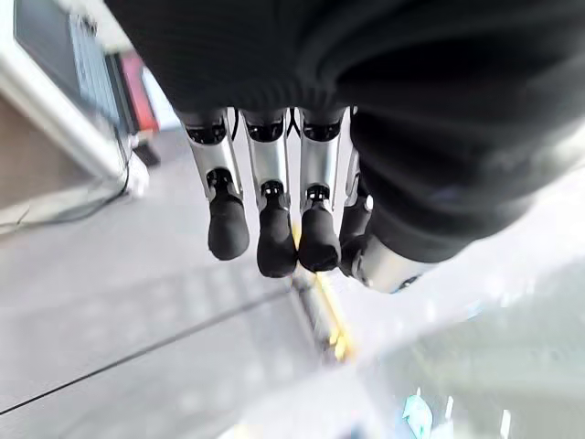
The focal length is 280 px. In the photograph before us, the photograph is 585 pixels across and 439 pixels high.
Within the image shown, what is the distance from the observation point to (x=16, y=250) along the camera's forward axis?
0.699m

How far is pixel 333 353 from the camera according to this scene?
62.8cm

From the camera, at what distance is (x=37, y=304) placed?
0.646 meters

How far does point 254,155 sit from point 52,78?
631mm

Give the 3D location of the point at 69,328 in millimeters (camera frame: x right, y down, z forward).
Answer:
(-499, 201, 628)

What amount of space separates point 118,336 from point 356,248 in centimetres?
69.0

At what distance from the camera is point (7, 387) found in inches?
22.57

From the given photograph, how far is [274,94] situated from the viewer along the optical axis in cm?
6.7

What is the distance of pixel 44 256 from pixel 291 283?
1.963ft

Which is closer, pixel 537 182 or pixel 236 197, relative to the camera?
pixel 537 182

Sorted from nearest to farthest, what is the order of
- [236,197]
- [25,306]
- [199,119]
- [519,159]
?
[519,159]
[199,119]
[236,197]
[25,306]

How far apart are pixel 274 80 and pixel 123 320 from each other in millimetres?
729

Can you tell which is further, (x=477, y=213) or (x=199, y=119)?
(x=199, y=119)

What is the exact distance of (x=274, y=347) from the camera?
24.87 inches

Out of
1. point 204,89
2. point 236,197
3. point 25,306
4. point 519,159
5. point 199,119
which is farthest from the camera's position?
point 25,306

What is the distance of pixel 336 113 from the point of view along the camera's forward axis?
0.111 metres

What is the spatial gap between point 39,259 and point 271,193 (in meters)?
0.821

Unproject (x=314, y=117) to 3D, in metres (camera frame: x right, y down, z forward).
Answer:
(0.006, -0.048, 0.115)

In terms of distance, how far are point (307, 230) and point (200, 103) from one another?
0.240 ft

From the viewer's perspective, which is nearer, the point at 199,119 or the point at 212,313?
the point at 199,119

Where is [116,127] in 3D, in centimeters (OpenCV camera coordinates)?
(-46.0, -27.4, 72.7)

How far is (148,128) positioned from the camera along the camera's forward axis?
740 millimetres

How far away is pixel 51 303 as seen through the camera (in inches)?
25.55
